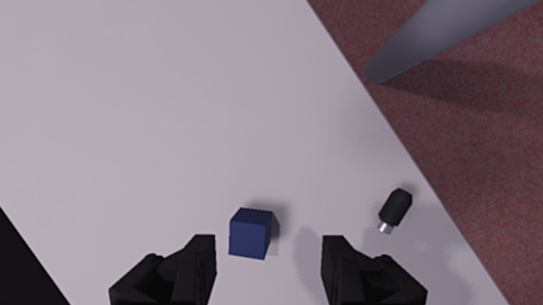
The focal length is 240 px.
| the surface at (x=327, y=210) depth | 11 in |
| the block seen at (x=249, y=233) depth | 10 in |
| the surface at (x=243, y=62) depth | 10 in |
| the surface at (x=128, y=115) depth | 12 in |
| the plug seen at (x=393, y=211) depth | 9 in |
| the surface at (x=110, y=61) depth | 11 in |
